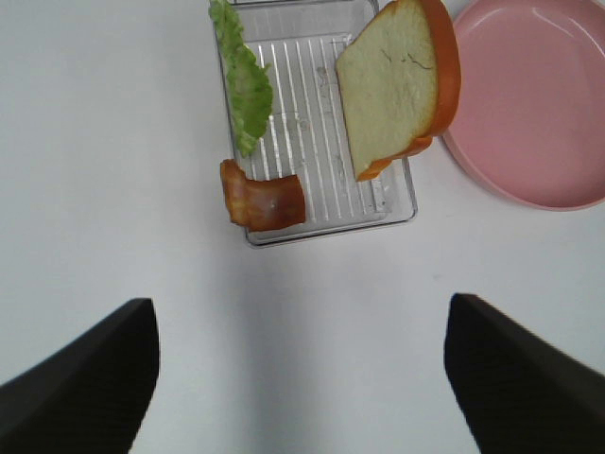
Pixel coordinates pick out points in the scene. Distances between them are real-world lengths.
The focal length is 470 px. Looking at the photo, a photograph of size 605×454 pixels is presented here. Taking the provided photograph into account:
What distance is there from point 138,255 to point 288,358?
0.143 metres

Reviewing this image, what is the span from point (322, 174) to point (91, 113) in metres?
0.195

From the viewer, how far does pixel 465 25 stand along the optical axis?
42.8cm

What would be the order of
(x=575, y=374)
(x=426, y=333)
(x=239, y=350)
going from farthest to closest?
(x=426, y=333), (x=239, y=350), (x=575, y=374)

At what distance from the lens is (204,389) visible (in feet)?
1.173

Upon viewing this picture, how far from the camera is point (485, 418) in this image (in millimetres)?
101

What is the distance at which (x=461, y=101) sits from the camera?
1.391 ft

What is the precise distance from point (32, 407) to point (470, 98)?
0.424 m

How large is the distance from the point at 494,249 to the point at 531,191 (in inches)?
2.42

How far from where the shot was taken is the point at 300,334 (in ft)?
1.231

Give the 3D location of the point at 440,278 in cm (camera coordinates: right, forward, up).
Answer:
(11.9, 40.1, -6.2)

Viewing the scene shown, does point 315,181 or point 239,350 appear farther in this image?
point 315,181

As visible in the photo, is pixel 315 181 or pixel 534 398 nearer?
pixel 534 398

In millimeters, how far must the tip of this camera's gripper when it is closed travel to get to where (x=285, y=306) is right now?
261

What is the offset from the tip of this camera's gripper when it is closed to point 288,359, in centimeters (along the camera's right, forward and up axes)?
(-0.9, 25.0, -9.0)

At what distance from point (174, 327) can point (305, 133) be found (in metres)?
0.191

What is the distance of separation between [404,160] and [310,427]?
9.21 inches

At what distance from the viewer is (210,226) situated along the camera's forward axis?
1.239 ft

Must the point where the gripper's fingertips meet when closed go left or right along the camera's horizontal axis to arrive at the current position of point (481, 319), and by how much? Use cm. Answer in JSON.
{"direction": "right", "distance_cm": 3.9}

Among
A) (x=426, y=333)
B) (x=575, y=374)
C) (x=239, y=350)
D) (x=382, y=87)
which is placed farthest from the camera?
(x=426, y=333)

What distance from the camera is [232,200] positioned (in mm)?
300

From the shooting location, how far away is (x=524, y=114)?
43.3 centimetres

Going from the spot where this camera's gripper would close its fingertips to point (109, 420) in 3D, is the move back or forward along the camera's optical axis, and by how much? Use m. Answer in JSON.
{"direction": "back", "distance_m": 0.028}

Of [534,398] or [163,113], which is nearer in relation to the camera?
[534,398]

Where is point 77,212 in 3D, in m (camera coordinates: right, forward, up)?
(-0.173, 0.364, -0.005)

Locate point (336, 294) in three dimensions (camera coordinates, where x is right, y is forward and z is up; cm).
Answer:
(2.9, 38.5, -7.3)

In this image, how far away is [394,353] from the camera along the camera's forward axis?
0.385m
